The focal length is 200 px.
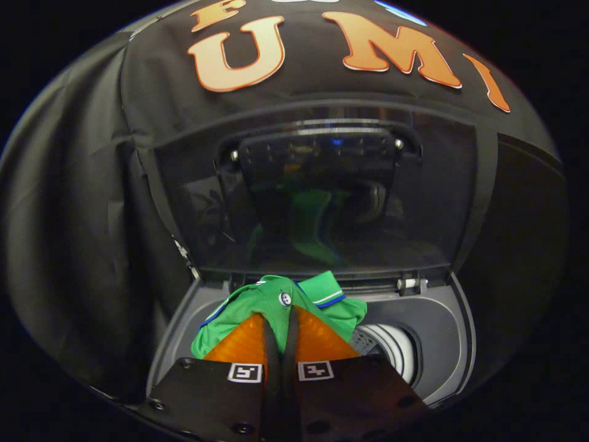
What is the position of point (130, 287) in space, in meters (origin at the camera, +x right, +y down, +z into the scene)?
(-0.484, 0.228, 0.399)

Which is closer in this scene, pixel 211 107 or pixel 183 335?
pixel 183 335

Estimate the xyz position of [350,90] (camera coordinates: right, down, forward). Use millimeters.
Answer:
(142, -362, 361)

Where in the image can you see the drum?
(395,350)

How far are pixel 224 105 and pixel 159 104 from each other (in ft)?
0.870

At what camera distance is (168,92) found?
1.317ft

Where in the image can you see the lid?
(311, 196)

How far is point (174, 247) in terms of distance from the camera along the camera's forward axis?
2.149 ft

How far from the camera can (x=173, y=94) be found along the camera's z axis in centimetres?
40.9

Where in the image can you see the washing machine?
[435,332]

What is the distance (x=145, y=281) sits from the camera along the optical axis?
0.477 meters

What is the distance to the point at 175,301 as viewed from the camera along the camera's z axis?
596 millimetres

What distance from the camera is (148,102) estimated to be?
0.400m

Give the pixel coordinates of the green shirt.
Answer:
(276,304)

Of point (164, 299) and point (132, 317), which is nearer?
point (132, 317)

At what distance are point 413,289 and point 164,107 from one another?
2.785 feet

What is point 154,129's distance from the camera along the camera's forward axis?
458mm

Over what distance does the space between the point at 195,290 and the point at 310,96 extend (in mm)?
561

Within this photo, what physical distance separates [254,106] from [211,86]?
0.165 meters

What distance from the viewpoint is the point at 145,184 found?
0.513 metres

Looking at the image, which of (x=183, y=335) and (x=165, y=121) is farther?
(x=165, y=121)
